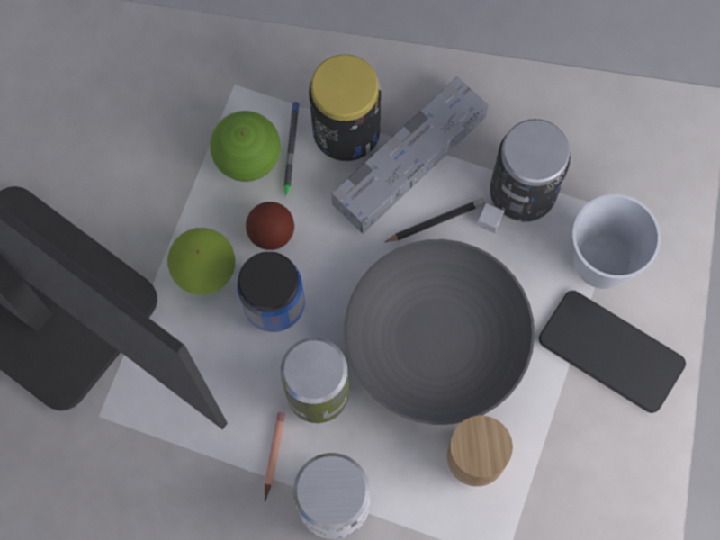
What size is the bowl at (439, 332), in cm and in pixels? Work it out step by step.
Real size ~ 19.7 cm
Opposite edges: (344, 332), (534, 332)
Size in the image = 534 - 344 = 190 px
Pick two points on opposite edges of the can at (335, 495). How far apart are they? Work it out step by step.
Real size ~ 7.3 cm
Opposite edges: (293, 495), (369, 495)
Size in the image = 369 - 293 = 76 px
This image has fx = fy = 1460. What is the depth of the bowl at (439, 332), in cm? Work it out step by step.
Distance = focal length * real size / size in the image = 1460 * 19.7 / 190 = 151.4 cm
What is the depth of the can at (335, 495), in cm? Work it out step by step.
Distance = focal length * real size / size in the image = 1460 * 7.3 / 76 = 140.2 cm
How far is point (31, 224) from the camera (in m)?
1.587
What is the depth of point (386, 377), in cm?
153.6
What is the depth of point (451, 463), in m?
1.487
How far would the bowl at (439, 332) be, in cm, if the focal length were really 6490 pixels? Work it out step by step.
Distance = focal length * real size / size in the image = 6490 * 19.7 / 190 = 672.9 cm
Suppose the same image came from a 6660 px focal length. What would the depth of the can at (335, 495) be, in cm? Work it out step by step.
Distance = focal length * real size / size in the image = 6660 * 7.3 / 76 = 639.7 cm
